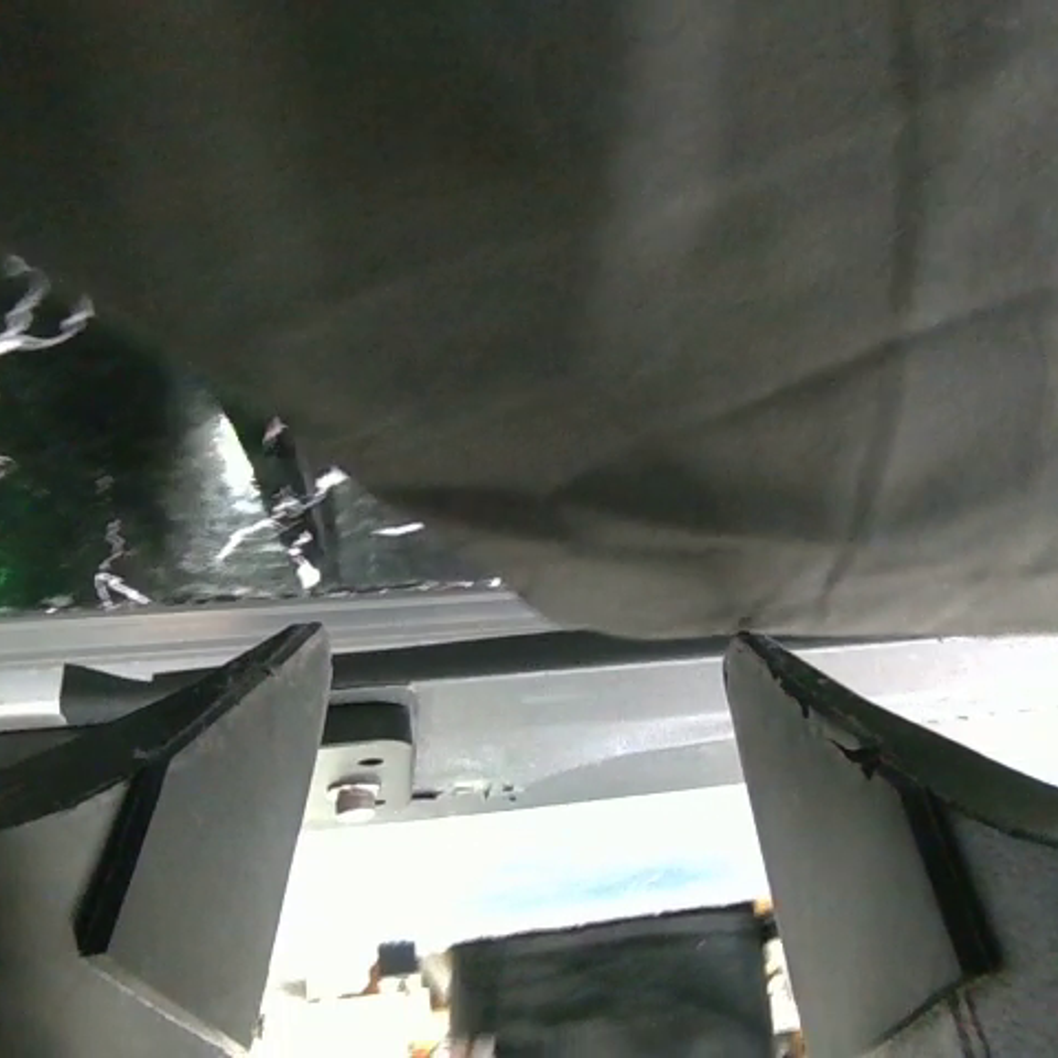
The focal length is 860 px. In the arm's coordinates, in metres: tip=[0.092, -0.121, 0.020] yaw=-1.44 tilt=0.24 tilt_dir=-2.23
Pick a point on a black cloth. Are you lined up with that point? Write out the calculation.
Black cloth: pixel (787, 318)
Spot straight below the gripper: (520, 603)
Offset right in the picture: about 0.035 m
Offset up in the picture: about 0.060 m
Picture right, in the arm's axes = (cos(yaw), sin(yaw)) = (cos(-1.44), sin(-1.44)) = (0.130, -0.991)
Picture up, in the arm's axes = (-sin(yaw), cos(yaw)) = (0.991, 0.130)
Move = offset right * picture right + offset up * picture up = 0.035 * (0.130, -0.991) + 0.060 * (0.991, 0.130) = (0.064, -0.027) m
Goal = tip + move = (0.092, -0.121) + (0.064, -0.027) = (0.156, -0.148) m
Distance to move = sqrt(0.064^2 + (-0.027)^2) = 0.069 m
Lined up (within 0.02 m)? 0.069 >= 0.02, so no
